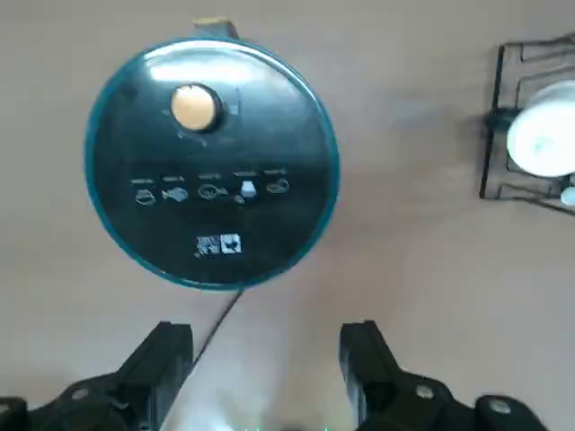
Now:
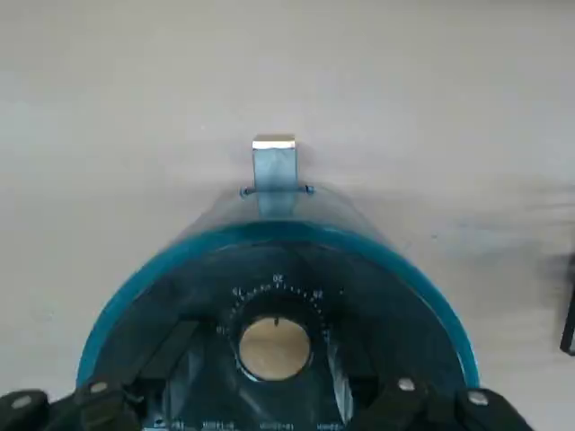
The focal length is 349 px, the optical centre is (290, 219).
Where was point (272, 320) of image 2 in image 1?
[188, 86]
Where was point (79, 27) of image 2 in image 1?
out of view
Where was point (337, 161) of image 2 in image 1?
[278, 50]
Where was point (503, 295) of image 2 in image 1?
[429, 155]
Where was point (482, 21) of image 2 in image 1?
out of view
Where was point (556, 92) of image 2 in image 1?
out of view
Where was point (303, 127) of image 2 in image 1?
[247, 24]
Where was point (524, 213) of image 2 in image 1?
[440, 81]
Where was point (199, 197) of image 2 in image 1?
hidden
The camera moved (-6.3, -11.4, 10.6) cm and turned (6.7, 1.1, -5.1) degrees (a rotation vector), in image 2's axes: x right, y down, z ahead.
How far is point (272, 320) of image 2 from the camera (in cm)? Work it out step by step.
In image 1: (188, 86)
Lens distortion: small
Without the rotation = (188, 86) rotated by (-6.7, -1.1, 5.1) degrees = (195, 122)
Shift in y = 122 − 320 = -198 px
Pixels from centre = 122 − 219 = -97 px
Depth = (focal length × move down − pixels from centre × move ahead) ÷ shift = (349 × (-11.4) − (-97) × 10.6) ÷ (-198) = (-3978.6 − (-1028.2)) ÷ (-198) = -2950.4 ÷ (-198) = 14.9 cm
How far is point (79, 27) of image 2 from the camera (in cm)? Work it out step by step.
In image 1: out of view, so can't triangulate
Depth by eye ≈ 39.0 cm
